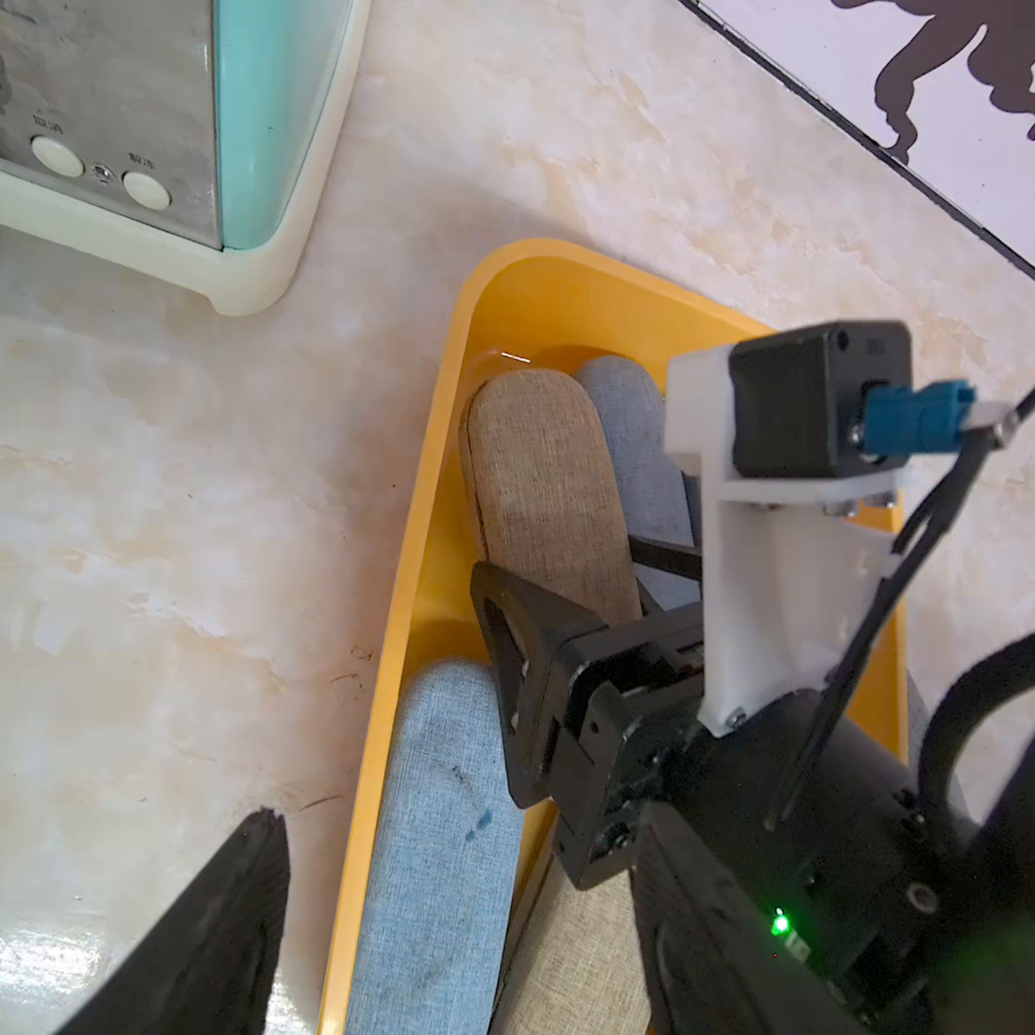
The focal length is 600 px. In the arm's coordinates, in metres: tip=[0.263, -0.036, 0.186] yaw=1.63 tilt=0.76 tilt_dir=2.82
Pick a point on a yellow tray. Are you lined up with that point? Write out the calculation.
Yellow tray: pixel (555, 307)
Where the gripper would land if it went straight down: (316, 731)
Error right in the picture: about 0.091 m
Error up in the picture: about 0.172 m
Picture right, in the arm's axes = (cos(yaw), sin(yaw)) = (cos(1.63), sin(1.63)) = (-0.059, 0.998)
Picture up, in the arm's axes = (-sin(yaw), cos(yaw)) = (-0.998, -0.059)
Move = error right * picture right + error up * picture up = 0.091 * (-0.059, 0.998) + 0.172 * (-0.998, -0.059) = (-0.177, 0.081) m
Goal = tip + move = (0.263, -0.036) + (-0.177, 0.081) = (0.086, 0.045) m
Length of the move = sqrt((-0.177)^2 + 0.081^2) = 0.195 m
Lined up (within 0.02 m)? 0.195 >= 0.02, so no
